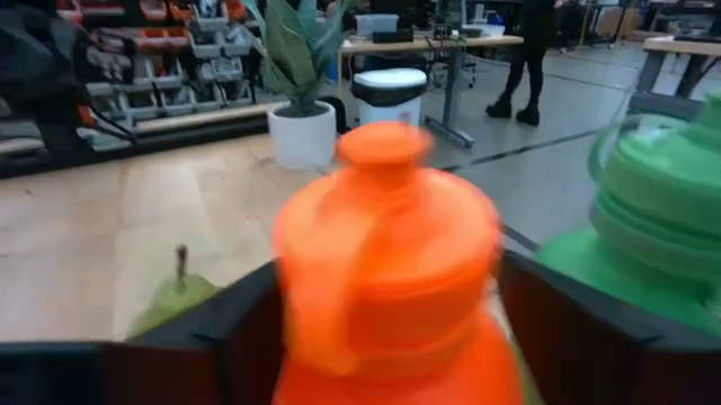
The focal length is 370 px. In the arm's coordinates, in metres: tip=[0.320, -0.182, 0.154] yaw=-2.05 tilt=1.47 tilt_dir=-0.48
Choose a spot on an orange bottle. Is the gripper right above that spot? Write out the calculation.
Orange bottle: at (389, 232)
Where the gripper would land: (398, 267)
Offset right in the picture ≈ -0.004 m
Offset up in the picture ≈ -0.011 m (as if seen from straight overhead; perspective puts the point's pixel above the landing spot)
Picture right, in the arm's axes = (cos(yaw), sin(yaw)) = (cos(-2.05), sin(-2.05)) = (-0.461, -0.887)
Picture up, in the arm's axes = (-sin(yaw), cos(yaw)) = (0.887, -0.461)
Move = offset right × picture right + offset up × picture up = -0.004 × (-0.461, -0.887) + (-0.011) × (0.887, -0.461) = (-0.008, 0.009) m
New position = tip + move = (0.320, -0.182) + (-0.008, 0.009) = (0.312, -0.173) m
Distance to move = √((-0.008)² + 0.009²) = 0.012 m
Lined up (within 0.02 m)? 0.012 < 0.02, so yes
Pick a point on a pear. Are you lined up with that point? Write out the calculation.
Pear: at (184, 290)
Where the gripper would land: (398, 267)
Offset right in the picture ≈ -0.131 m
Offset up in the picture ≈ 0.104 m (as if seen from straight overhead; perspective puts the point's pixel below the landing spot)
Picture right, in the arm's axes = (cos(yaw), sin(yaw)) = (cos(-2.05), sin(-2.05)) = (-0.461, -0.887)
Picture up, in the arm's axes = (-sin(yaw), cos(yaw)) = (0.887, -0.461)
Move = offset right × picture right + offset up × picture up = -0.131 × (-0.461, -0.887) + 0.104 × (0.887, -0.461) = (0.153, 0.068) m
New position = tip + move = (0.320, -0.182) + (0.153, 0.068) = (0.473, -0.114) m
Distance to move = √(0.153² + 0.068²) = 0.167 m
Lined up (within 0.02 m)? 0.167 ≥ 0.02, so no
